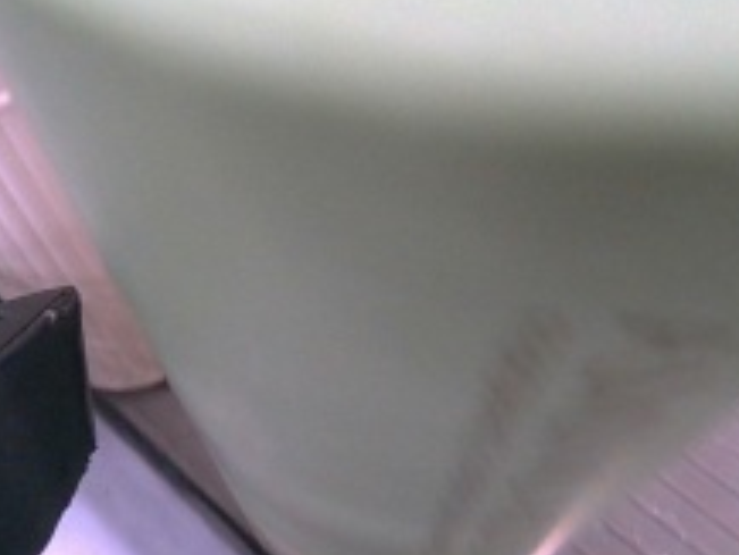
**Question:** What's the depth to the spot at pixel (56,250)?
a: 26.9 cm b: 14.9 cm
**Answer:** b

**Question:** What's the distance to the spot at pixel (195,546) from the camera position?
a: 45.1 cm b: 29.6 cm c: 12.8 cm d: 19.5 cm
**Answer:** d

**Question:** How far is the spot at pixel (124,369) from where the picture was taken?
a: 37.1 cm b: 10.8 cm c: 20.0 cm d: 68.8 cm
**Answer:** c

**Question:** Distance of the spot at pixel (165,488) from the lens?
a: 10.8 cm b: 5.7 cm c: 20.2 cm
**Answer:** c

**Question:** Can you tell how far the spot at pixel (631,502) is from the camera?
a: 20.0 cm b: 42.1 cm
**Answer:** a

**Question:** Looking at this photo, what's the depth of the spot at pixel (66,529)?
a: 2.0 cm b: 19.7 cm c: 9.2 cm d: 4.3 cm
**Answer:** b

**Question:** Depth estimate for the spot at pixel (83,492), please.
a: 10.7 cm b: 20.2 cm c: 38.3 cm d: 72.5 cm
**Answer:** b

